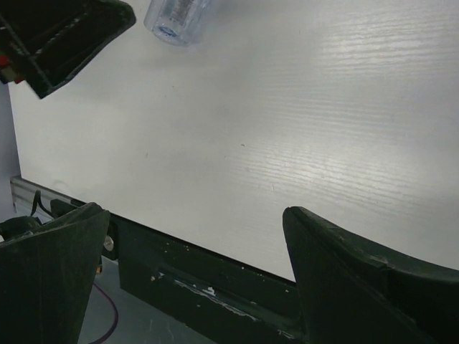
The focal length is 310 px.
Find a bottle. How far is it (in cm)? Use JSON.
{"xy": [175, 21], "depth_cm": 32.6}
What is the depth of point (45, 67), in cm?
18.3
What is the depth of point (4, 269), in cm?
7.3
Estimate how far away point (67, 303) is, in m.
0.106
